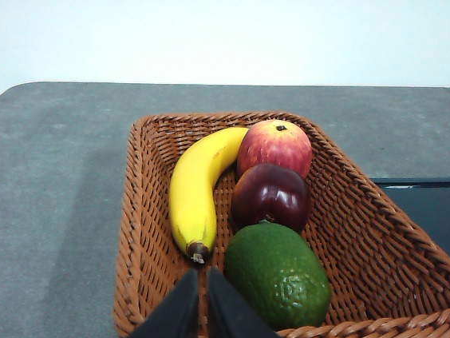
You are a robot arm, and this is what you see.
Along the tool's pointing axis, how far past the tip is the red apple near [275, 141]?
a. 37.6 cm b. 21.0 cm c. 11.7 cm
b
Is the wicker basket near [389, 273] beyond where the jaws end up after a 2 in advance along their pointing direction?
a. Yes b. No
a
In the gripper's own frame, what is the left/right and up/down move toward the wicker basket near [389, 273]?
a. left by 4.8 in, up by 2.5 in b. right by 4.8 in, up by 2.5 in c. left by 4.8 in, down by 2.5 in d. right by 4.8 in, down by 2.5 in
d
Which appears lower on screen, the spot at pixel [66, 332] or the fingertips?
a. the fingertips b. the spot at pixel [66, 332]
b
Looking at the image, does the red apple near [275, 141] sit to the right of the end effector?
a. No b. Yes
b
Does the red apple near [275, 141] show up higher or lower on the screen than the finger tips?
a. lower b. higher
b
